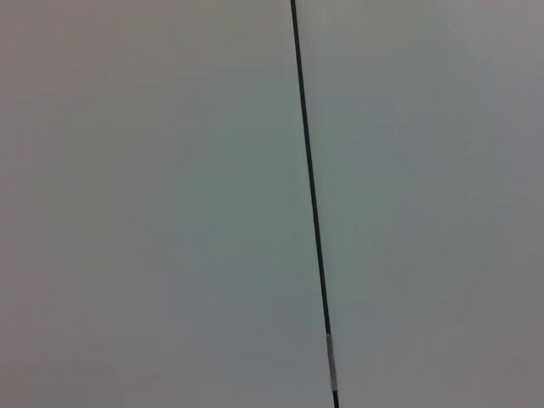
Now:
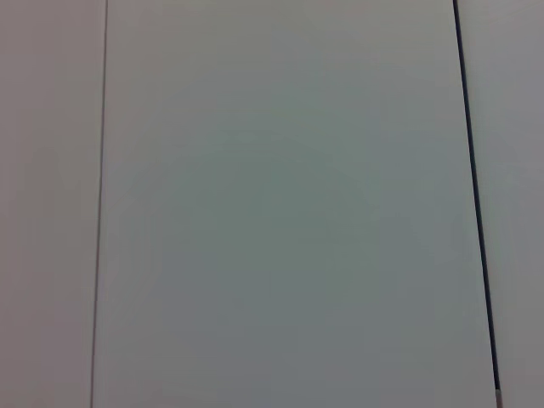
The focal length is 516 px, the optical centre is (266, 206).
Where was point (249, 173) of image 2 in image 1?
[66, 120]
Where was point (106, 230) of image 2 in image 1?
out of view
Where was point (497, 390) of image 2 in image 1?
[328, 336]
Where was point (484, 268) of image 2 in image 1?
[315, 215]
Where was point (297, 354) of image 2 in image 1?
[126, 319]
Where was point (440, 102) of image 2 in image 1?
[272, 41]
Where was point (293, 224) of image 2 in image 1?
[119, 177]
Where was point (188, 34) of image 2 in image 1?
out of view
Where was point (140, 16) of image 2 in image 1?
out of view
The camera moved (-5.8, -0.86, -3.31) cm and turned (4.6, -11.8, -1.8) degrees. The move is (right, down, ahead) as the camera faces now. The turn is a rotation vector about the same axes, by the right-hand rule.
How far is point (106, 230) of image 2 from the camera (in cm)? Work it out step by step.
In image 1: out of view, so can't triangulate
Estimated depth ≈ 56.7 cm
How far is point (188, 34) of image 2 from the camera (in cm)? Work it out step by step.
In image 1: out of view, so can't triangulate
Estimated depth ≈ 57.4 cm
